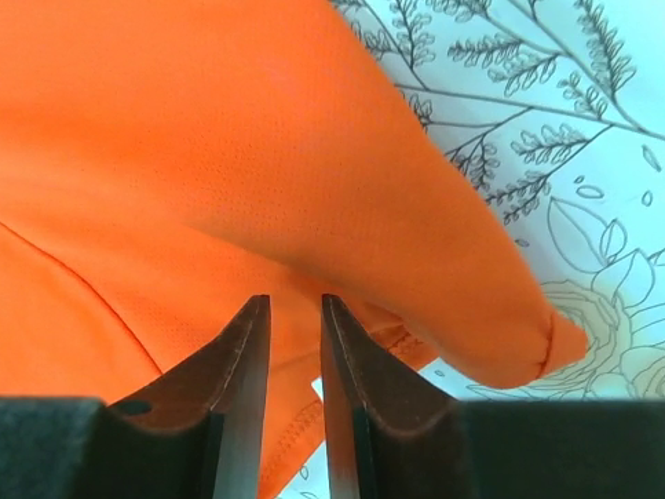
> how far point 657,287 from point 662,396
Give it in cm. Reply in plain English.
The straight-line distance between point 657,287 and point 662,396 is 3.8 centimetres.
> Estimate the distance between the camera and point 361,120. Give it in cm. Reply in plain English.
The distance from the camera to point 361,120 comes out to 12.8 centimetres.
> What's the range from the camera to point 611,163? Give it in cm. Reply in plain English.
Point 611,163 sits 14.3 centimetres from the camera.
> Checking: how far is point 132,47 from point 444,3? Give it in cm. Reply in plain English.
In the real scene, point 132,47 and point 444,3 are separated by 8.0 centimetres, point to point.
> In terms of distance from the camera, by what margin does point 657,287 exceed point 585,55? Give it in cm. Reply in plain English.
The depth of point 657,287 exceeds that of point 585,55 by 2.2 centimetres.
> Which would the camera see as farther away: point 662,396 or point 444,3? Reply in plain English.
Of the two, point 662,396 and point 444,3, the farther is point 662,396.
